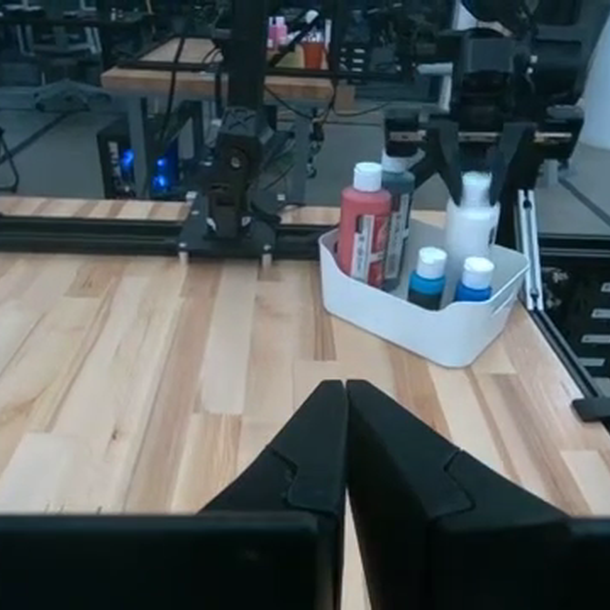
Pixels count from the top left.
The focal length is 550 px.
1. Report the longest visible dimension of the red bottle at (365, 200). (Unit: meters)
It comes to about 0.118 m.
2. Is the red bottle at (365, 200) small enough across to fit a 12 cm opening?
yes
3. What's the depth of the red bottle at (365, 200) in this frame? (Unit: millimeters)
That's 542 mm.
